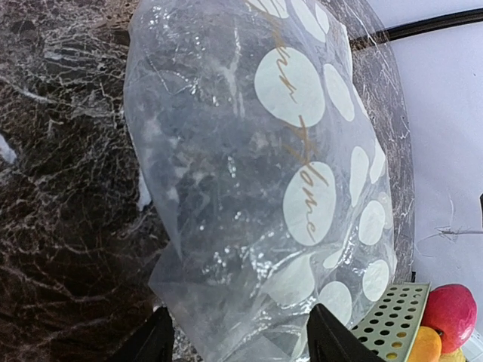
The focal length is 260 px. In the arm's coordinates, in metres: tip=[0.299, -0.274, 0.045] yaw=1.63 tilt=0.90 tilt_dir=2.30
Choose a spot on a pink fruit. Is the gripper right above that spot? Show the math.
Pink fruit: at (445, 305)
Spot straight below the gripper: (241, 319)
Gap right in the picture ~ 0.207 m
Gap up in the picture ~ -0.063 m (measured parallel to the ground, though from here the point appears above the landing spot)
Picture right, in the arm's axes = (cos(yaw), sin(yaw)) = (cos(1.63), sin(1.63)) = (-0.059, 0.998)
Picture up, in the arm's axes = (-sin(yaw), cos(yaw)) = (-0.998, -0.059)
Move = gap right * picture right + gap up * picture up = 0.207 * (-0.059, 0.998) + (-0.063) * (-0.998, -0.059) = (0.051, 0.210) m
Goal = tip + move = (0.299, -0.274) + (0.051, 0.210) = (0.350, -0.064) m
Distance to move = sqrt(0.051**2 + 0.210**2) = 0.216 m
Lined up (within 0.02 m)? 0.216 >= 0.02, so no
